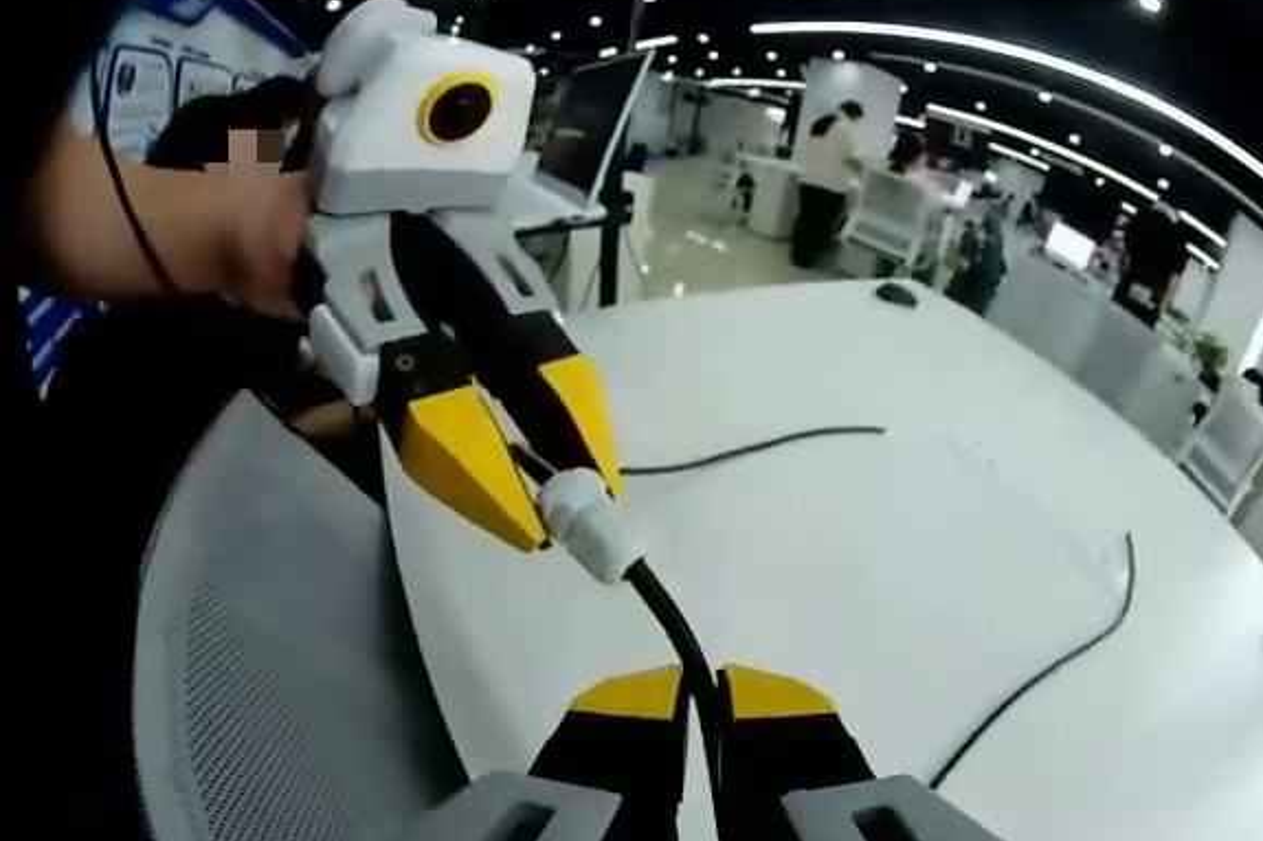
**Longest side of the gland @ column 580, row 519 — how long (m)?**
Around 0.03 meters.

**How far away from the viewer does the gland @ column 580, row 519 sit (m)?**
Around 0.12 meters.

